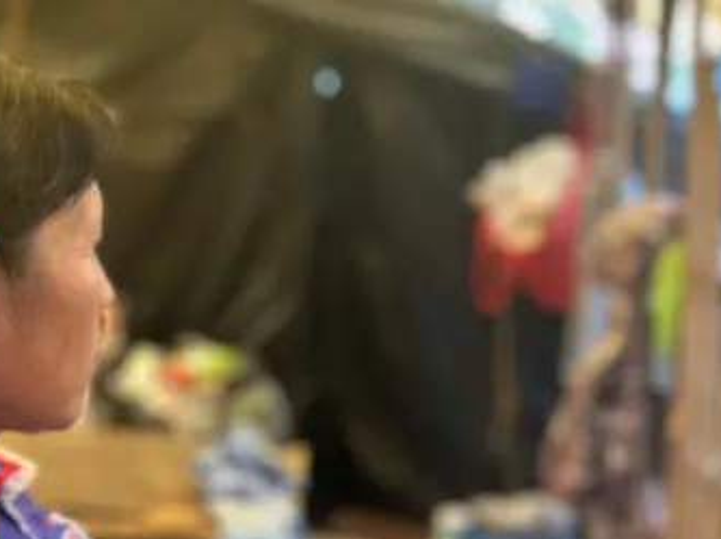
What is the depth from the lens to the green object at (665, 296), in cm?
220.7
